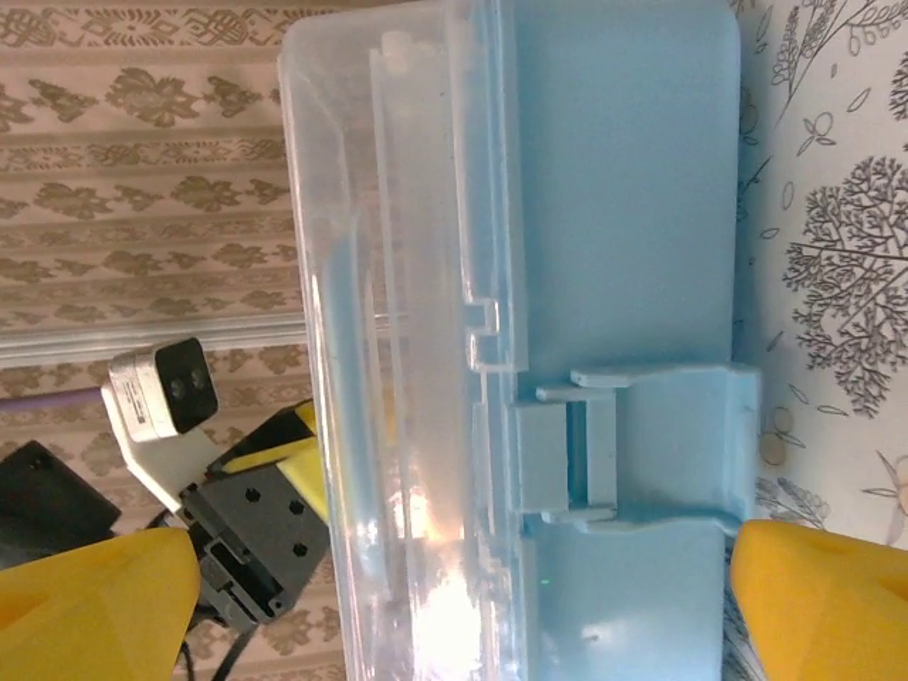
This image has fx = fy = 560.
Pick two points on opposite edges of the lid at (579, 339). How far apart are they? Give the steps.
Physical size: about 11.8 cm
Edge pixels: (313, 354), (731, 331)
Apparent size = sqrt((731 - 313)^2 + (354 - 331)^2) = 419 px
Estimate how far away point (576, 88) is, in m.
0.137
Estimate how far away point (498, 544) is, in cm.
15.2
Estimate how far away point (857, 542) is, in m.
0.080
